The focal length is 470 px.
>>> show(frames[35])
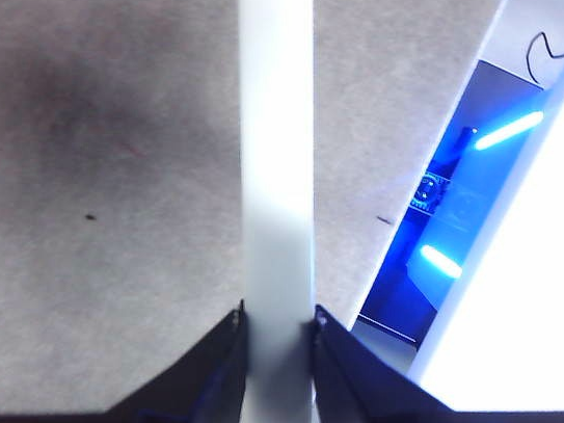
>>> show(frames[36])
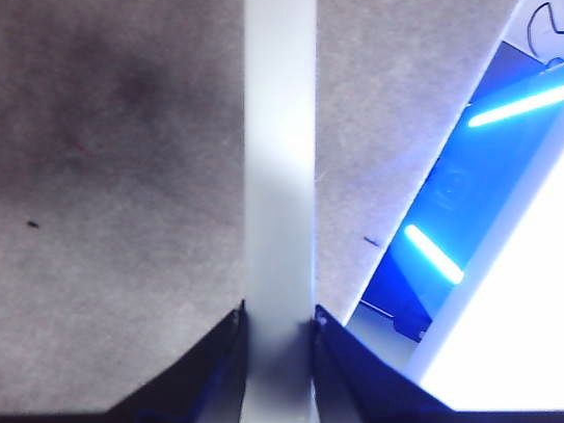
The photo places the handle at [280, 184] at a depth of 4 in.
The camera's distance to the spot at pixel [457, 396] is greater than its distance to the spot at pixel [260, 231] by 5 in.
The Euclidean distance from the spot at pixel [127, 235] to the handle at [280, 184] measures 5 in.
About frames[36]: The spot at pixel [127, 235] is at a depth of 9 in.
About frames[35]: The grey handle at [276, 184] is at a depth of 4 in.
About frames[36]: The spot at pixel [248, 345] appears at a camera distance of 5 in.
